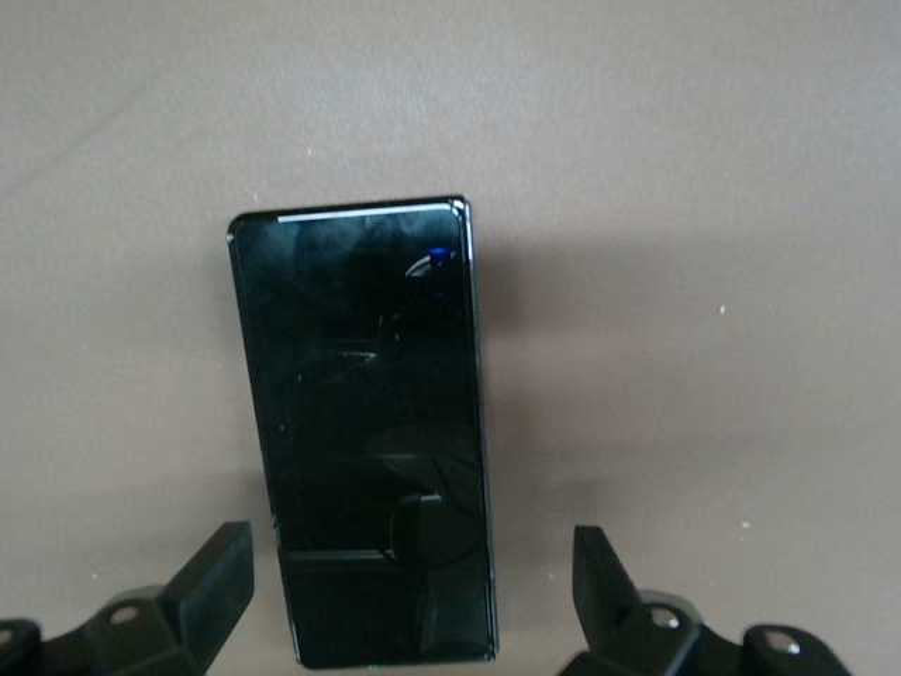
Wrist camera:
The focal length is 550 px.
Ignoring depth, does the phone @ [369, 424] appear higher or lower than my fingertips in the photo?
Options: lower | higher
higher
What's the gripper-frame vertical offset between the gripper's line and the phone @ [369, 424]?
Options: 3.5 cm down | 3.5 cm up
3.5 cm up
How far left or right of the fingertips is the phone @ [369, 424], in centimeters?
1.4 cm to the left
